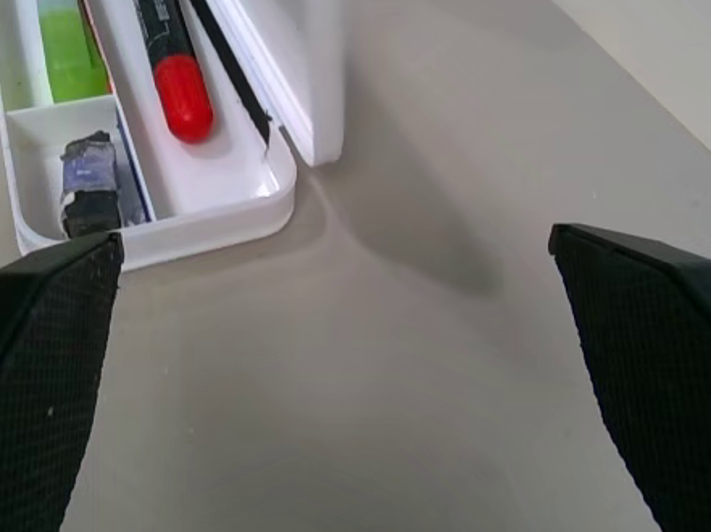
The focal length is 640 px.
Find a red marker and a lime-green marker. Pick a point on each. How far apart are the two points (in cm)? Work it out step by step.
Red marker: at (163, 36), depth ≈ 24.5 cm
Lime-green marker: at (58, 33), depth ≈ 23.5 cm
Gap across the image ≈ 3.7 cm
Depth gap = 24.5 - 23.5 = 1.0 cm
Distance = sqrt(gap across the image^2 + depth gap^2) = sqrt(3.7^2 + 1.0^2) = 3.8 cm
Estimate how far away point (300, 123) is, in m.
0.22
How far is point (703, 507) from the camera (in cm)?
6.6
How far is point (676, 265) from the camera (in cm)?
7.5
